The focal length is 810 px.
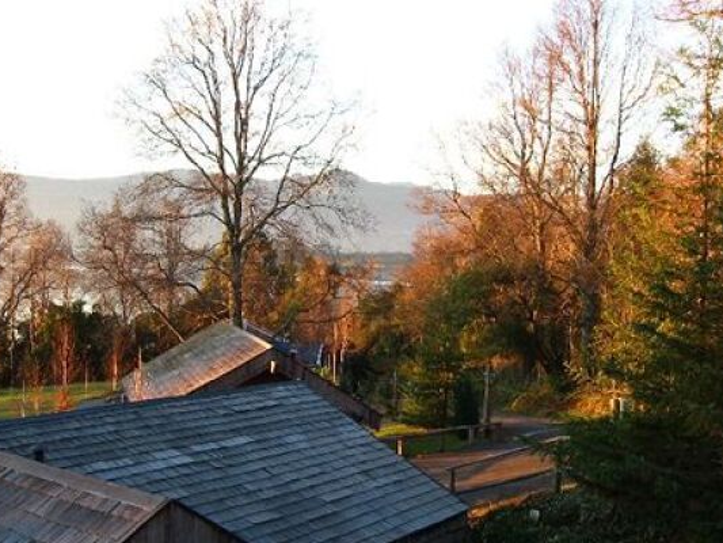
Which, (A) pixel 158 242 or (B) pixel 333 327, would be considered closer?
(A) pixel 158 242

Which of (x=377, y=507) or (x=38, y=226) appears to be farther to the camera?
(x=38, y=226)

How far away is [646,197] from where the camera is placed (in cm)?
1218

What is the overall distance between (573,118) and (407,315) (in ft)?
41.3

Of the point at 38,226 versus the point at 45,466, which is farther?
the point at 38,226

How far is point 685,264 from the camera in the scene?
1096 cm

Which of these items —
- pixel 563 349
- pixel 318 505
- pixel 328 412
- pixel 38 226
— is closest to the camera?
pixel 318 505

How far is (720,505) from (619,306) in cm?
750

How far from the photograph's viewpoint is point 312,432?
12141 millimetres

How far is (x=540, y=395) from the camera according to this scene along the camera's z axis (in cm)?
3025

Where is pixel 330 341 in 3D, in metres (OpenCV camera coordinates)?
(-1.67, 3.73, 43.42)

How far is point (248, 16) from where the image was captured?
2537 centimetres

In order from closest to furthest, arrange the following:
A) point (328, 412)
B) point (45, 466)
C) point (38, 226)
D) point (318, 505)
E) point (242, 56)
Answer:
point (45, 466) < point (318, 505) < point (328, 412) < point (242, 56) < point (38, 226)

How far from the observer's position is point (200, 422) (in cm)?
1127

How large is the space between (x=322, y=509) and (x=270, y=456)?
131 centimetres

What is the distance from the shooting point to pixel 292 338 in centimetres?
4412

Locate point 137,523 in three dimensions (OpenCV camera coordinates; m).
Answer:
(-1.85, 2.07, 6.68)

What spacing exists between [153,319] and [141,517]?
3755 cm

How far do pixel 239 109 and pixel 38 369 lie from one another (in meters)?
16.6

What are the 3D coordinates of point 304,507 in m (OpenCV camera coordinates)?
(-0.68, 2.82, 9.74)

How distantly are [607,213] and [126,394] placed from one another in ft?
54.4

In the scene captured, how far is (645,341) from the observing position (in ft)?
36.5

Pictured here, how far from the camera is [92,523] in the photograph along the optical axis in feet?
23.3
